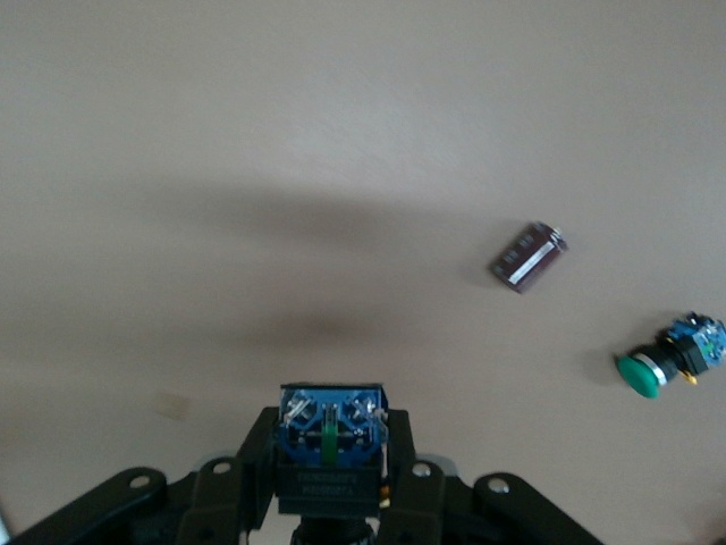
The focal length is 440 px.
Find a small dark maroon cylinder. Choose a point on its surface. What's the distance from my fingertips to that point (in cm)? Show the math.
Where the fingertips would meet: at (337, 434), depth ≈ 16.4 cm
Small dark maroon cylinder: at (540, 243), depth ≈ 32.7 cm
Forward = object depth - fingertip depth = 32.7 - 16.4 = 16.3 cm
Right of the fingertips ≈ 14.1 cm
Down from the fingertips ≈ -8.3 cm
Distance = sqrt(forward^2 + right^2 + down^2) = sqrt(16.3^2 + 14.1^2 + (-8.3)^2) = 23.1 cm
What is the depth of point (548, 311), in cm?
36.4
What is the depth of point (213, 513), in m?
0.095
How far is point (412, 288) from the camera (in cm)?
35.6
